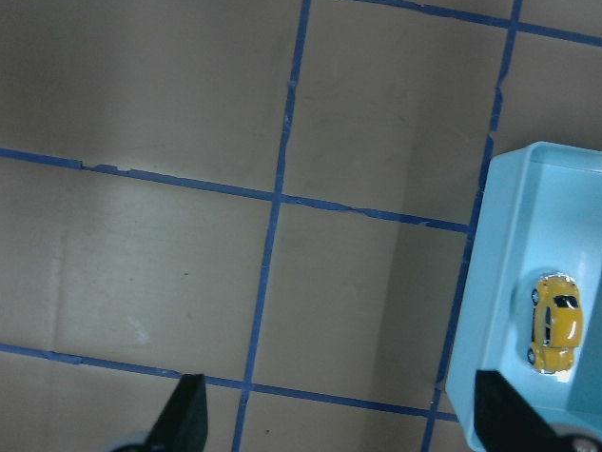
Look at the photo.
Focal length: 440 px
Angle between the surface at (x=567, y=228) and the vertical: 89°
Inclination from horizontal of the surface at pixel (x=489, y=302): 86°
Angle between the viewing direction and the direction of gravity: 7°
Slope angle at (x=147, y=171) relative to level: 0°
